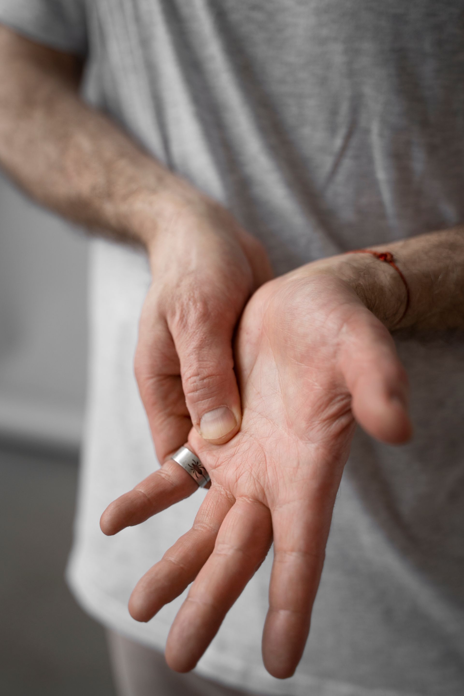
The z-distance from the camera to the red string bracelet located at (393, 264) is 417 mm.
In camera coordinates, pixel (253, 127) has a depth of 499 mm.
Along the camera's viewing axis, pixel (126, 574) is 590 mm out.
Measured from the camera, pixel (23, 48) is 562 mm away.
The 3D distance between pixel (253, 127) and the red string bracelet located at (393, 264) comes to 168 mm.
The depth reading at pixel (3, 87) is 557 mm.
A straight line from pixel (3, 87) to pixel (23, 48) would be 40 mm long.
